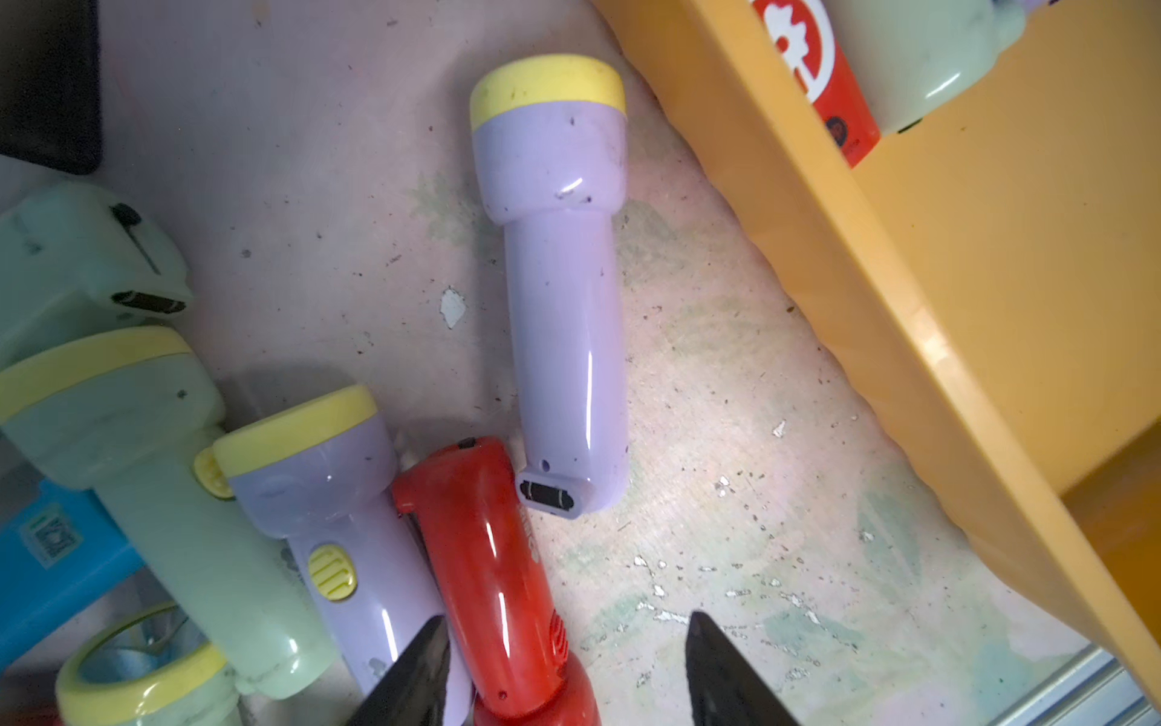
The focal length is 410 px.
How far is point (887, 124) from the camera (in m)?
0.115
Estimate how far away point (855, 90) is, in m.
0.112
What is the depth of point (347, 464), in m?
0.119
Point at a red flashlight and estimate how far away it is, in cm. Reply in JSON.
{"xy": [496, 564], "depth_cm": 13.1}
